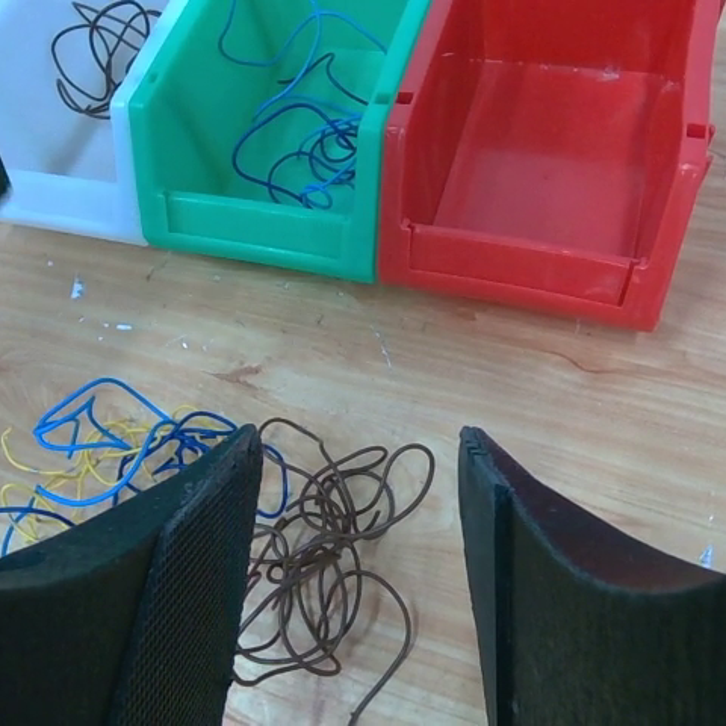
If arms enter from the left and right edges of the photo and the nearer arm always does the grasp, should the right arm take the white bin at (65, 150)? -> No.
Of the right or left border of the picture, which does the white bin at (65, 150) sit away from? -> Right.
